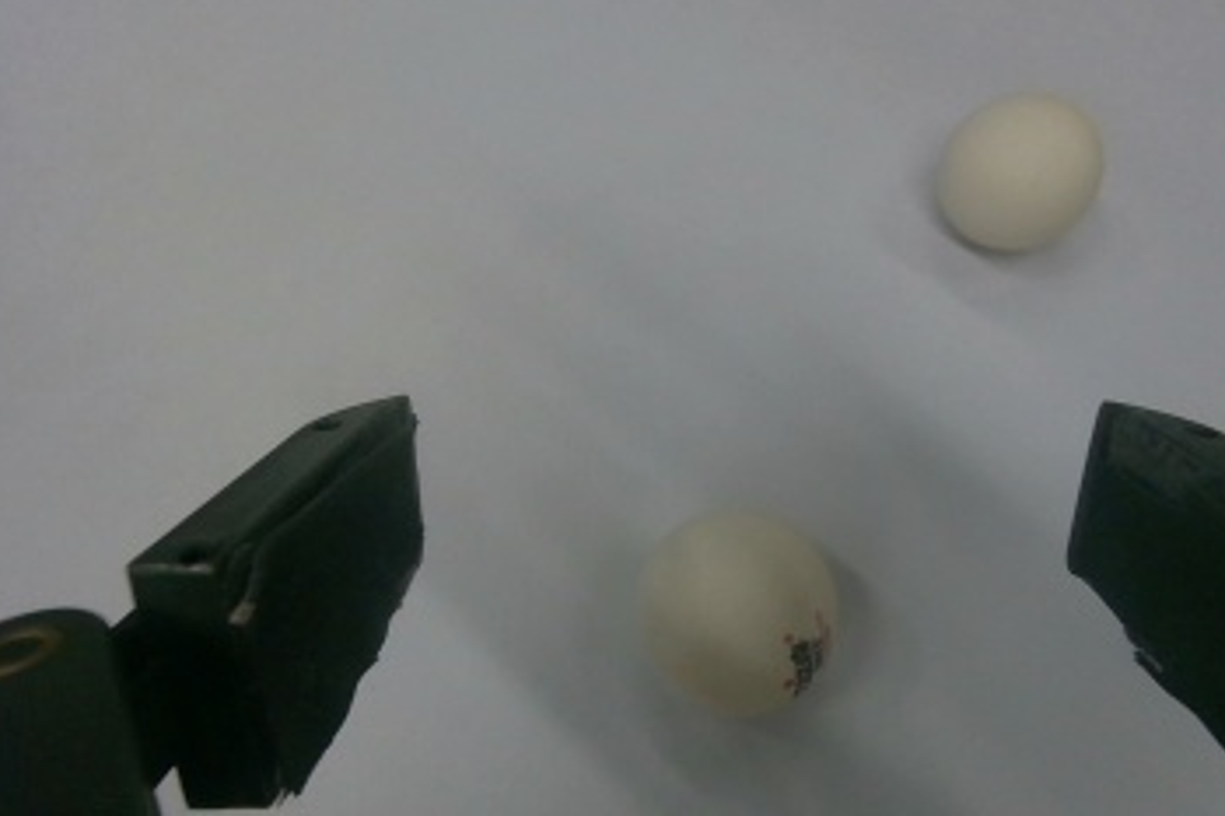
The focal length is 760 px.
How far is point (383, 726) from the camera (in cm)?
16.4
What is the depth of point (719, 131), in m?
0.234
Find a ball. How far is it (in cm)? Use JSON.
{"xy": [736, 579], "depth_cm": 14.1}
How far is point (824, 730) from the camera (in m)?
0.165
